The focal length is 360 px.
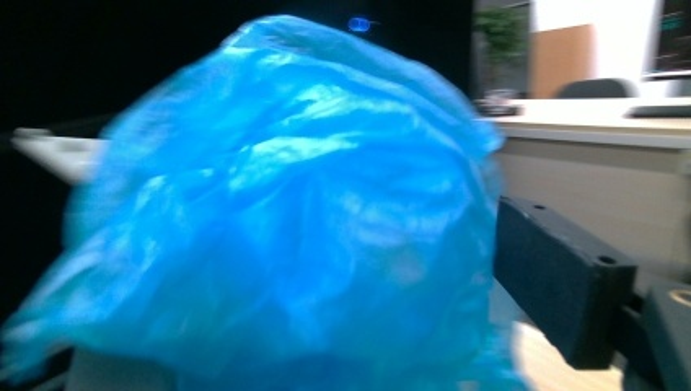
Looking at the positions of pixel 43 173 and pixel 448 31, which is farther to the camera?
pixel 448 31

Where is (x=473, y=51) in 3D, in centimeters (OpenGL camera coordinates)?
(49.1, 55.0, -134.9)

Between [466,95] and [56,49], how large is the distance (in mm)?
1350

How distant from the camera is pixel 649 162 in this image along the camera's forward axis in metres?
1.267

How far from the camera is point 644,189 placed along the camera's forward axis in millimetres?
1306

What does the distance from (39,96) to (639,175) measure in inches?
77.41

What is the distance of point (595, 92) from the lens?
85.35 inches

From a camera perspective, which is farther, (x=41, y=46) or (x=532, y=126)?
(x=532, y=126)

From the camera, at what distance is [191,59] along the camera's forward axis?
3.784ft

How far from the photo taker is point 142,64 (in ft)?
3.538

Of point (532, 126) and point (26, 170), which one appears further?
point (532, 126)

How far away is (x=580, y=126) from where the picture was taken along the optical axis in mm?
1421

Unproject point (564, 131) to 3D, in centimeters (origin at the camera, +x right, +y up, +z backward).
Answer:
(90.8, 26.4, -145.4)

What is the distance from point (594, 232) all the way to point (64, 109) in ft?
6.436

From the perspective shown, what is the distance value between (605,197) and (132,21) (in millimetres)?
1800

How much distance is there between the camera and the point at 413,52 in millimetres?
1441

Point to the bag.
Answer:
[286,228]

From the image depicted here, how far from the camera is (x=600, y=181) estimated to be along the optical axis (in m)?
1.417
